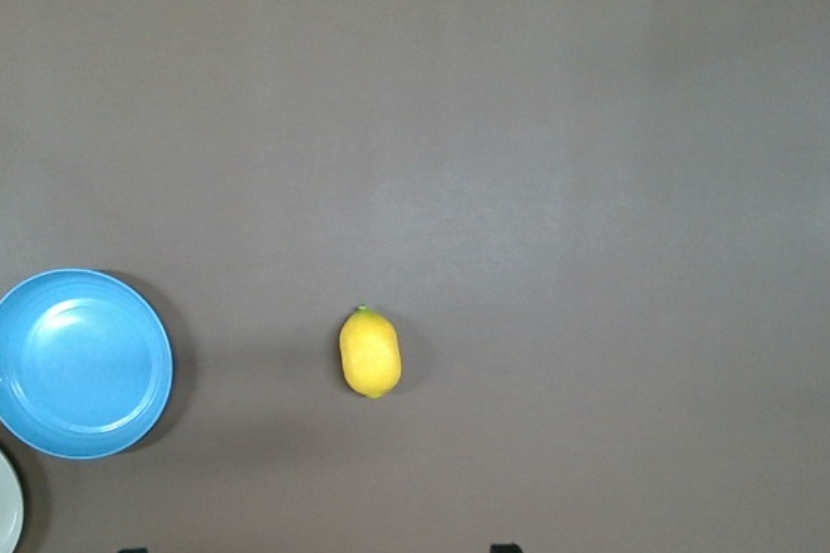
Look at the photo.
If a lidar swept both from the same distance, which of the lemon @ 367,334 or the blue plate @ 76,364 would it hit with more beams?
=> the blue plate
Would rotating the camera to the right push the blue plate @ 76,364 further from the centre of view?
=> yes
